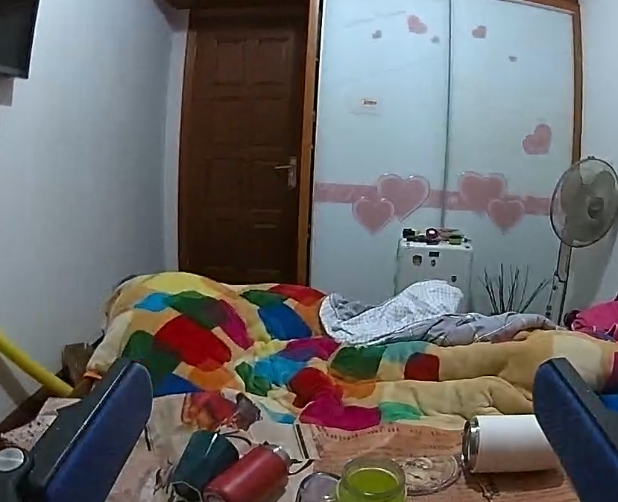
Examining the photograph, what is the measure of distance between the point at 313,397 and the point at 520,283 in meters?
1.881

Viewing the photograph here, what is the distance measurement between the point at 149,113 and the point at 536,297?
2.561 metres

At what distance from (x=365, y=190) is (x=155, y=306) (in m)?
1.543

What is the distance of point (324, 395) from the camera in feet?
2.930

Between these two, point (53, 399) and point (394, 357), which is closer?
point (53, 399)

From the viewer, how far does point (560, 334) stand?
0.915 metres

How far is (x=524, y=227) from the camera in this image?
7.661 feet

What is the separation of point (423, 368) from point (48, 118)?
164.4cm

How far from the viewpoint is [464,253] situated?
2057mm

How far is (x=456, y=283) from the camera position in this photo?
208.8cm

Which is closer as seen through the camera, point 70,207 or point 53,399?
point 53,399

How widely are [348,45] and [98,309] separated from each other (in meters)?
1.890

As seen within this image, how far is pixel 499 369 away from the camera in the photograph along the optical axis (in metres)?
0.931

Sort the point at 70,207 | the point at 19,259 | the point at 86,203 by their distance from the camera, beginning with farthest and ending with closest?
the point at 86,203, the point at 70,207, the point at 19,259

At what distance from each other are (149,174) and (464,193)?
1903mm

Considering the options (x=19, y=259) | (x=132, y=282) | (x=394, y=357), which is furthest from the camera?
(x=19, y=259)

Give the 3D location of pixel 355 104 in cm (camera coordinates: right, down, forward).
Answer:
(23.8, -77.2, 231.8)

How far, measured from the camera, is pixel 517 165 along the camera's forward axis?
7.512ft

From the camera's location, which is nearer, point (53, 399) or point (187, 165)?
point (53, 399)

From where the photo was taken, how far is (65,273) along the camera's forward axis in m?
1.827

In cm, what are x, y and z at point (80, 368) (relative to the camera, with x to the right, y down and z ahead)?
(-100.7, 51.6, 178.7)

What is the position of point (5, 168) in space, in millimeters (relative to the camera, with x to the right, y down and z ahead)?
(-1081, -277, 1345)

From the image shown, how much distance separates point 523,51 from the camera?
7.116 ft
